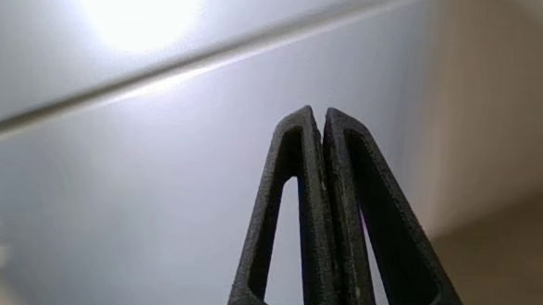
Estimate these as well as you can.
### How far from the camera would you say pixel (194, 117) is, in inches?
27.7 in.

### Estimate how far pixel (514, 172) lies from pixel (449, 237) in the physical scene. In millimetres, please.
233 mm.

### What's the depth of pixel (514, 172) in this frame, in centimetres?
123.8 cm.

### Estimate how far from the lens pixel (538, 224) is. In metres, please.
1.397 m.

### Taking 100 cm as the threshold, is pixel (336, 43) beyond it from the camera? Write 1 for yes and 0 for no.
0

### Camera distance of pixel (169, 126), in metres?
0.696 m.

